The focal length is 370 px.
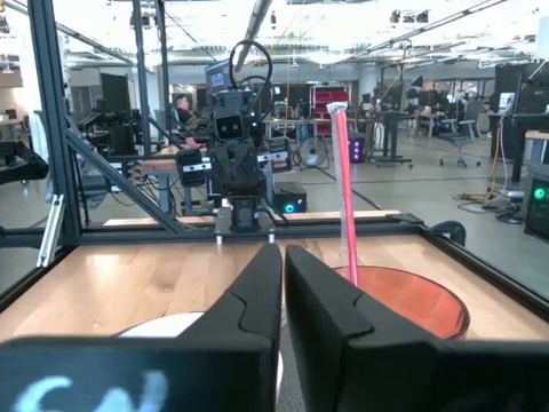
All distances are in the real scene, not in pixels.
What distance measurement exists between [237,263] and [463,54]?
511.2 centimetres

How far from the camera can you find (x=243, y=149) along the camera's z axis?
60.5 cm

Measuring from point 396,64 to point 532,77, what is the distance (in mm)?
1737

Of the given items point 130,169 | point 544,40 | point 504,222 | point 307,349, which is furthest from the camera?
point 544,40

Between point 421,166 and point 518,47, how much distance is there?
1.869 metres

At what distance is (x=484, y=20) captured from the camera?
459.5 centimetres

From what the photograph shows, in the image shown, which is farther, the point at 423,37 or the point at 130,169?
the point at 423,37

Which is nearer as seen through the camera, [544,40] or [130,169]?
[130,169]

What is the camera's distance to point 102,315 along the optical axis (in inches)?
19.23

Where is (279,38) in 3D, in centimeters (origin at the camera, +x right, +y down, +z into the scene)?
(5.0, -197.7, 437.0)

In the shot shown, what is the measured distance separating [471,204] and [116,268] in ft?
12.727

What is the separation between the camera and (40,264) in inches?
24.51

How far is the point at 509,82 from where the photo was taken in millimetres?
3535

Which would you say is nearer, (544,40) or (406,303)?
(406,303)

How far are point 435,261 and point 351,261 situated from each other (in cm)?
50.6

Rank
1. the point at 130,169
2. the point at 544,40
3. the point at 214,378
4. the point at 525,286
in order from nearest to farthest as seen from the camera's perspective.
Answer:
1. the point at 214,378
2. the point at 525,286
3. the point at 130,169
4. the point at 544,40

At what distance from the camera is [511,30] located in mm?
4665

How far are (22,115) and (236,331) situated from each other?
15.538ft

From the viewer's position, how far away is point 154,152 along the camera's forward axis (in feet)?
7.025

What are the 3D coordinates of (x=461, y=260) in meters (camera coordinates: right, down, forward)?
(0.326, 0.095, 0.676)

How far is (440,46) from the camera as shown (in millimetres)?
4678

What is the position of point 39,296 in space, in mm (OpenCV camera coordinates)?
(-353, 137, 528)

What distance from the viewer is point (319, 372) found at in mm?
78
